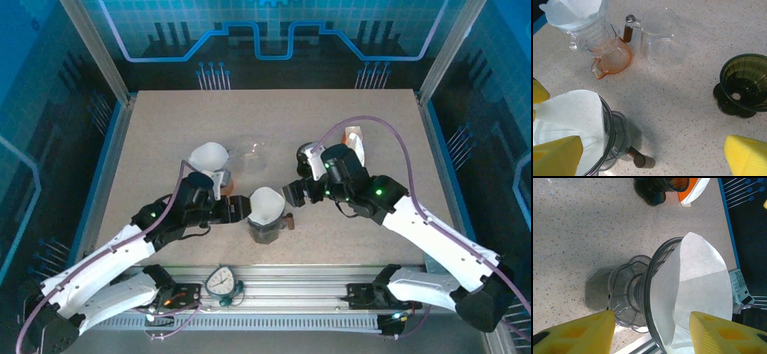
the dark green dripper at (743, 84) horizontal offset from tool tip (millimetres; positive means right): 188
